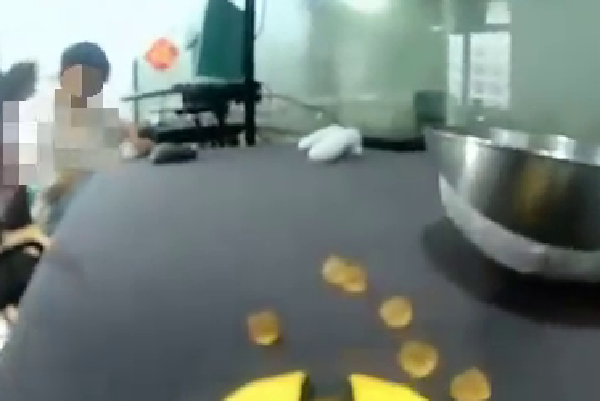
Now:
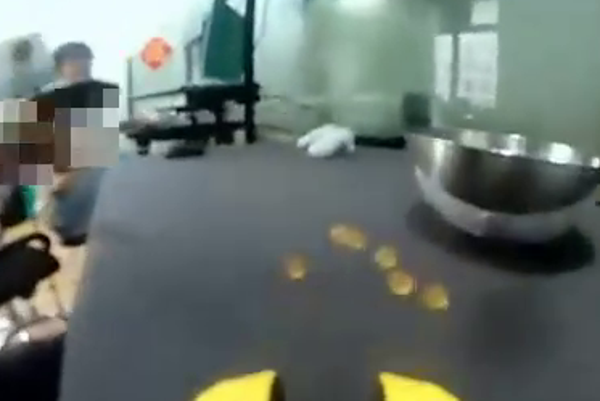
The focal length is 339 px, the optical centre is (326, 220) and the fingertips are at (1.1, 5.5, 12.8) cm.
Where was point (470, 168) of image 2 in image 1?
[510, 173]
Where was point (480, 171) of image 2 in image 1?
[522, 177]
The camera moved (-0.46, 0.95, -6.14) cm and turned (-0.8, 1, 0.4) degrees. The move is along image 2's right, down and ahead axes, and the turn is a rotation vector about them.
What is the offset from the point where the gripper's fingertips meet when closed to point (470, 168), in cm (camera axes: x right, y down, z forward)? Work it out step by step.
In image 1: (510, 173)
Lens distortion: too large to triangulate
Depth ≈ 22.4 cm
Right of the camera ≈ 10.2 cm
Down from the camera ≈ -3.7 cm
Offset = (right, down, depth) − fingertips = (10.2, -3.7, 22.4) − (1.1, 5.5, 12.8) = (9.1, -9.2, 9.6) cm
Would the fingertips close on that exact spot? no
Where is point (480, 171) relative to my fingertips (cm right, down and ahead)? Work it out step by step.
In image 1: (522, 177)
Lens distortion: too large to triangulate
Depth ≈ 21.9 cm
Right of the camera ≈ 10.8 cm
Down from the camera ≈ -3.5 cm
Offset = (right, down, depth) − fingertips = (10.8, -3.5, 21.9) − (1.1, 5.5, 12.8) = (9.7, -9.0, 9.1) cm
Would the fingertips close on that exact spot? no
